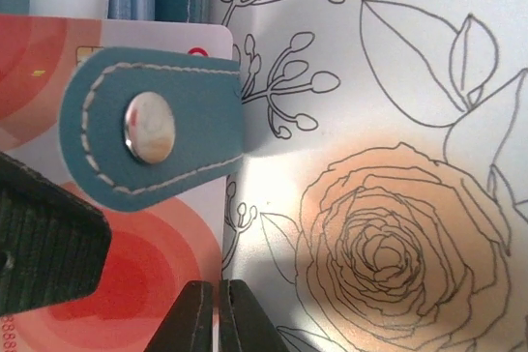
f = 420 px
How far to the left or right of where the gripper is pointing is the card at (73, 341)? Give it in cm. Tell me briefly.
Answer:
It comes to 3.2 centimeters to the left.
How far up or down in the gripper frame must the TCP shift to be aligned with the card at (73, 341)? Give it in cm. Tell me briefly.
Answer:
Looks like 0.3 centimeters down.
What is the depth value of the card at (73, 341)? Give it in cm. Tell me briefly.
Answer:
Approximately 8.9 centimeters.
